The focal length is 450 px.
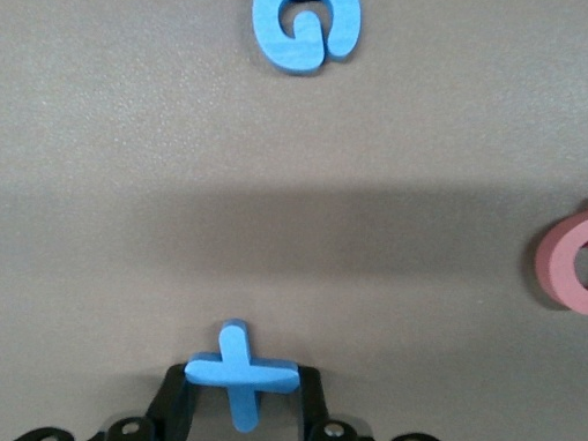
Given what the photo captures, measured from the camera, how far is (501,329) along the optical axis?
153 mm

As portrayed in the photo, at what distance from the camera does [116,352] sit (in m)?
0.150

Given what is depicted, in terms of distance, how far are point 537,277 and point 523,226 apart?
18 millimetres

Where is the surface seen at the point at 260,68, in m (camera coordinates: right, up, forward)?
(-0.011, 0.047, 0.141)

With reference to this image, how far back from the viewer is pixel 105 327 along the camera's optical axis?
149 mm

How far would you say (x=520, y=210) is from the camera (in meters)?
0.149

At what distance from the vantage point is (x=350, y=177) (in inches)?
5.74

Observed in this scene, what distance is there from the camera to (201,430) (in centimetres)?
15.4

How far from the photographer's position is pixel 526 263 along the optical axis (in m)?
0.151

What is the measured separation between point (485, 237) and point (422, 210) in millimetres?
23

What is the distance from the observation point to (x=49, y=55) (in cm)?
13.8

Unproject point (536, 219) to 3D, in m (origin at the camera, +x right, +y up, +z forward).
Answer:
(0.079, 0.000, 0.149)

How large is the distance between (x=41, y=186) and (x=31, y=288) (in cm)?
3.5

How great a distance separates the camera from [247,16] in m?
0.139

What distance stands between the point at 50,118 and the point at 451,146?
0.129m

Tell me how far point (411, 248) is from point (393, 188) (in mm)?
21

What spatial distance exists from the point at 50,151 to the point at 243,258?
0.071 metres

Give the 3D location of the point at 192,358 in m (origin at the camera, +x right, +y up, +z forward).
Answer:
(-0.035, -0.047, 0.149)
